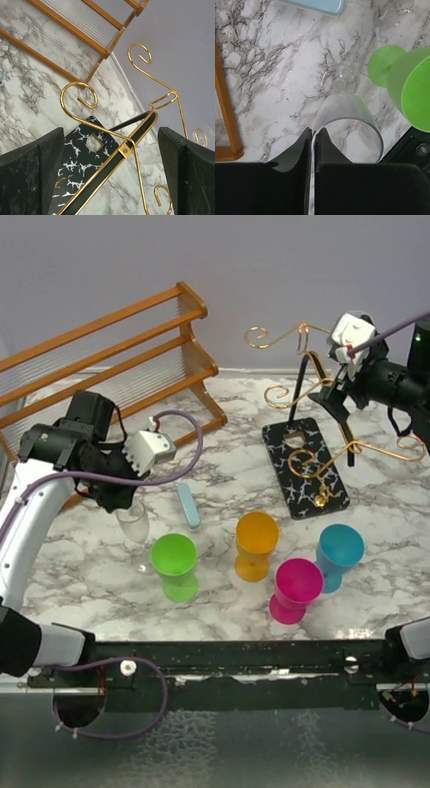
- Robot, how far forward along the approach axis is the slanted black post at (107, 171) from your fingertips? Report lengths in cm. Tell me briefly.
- About 0.7 centimeters.
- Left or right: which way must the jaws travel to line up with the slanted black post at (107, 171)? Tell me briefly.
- Pretty sure it's left.
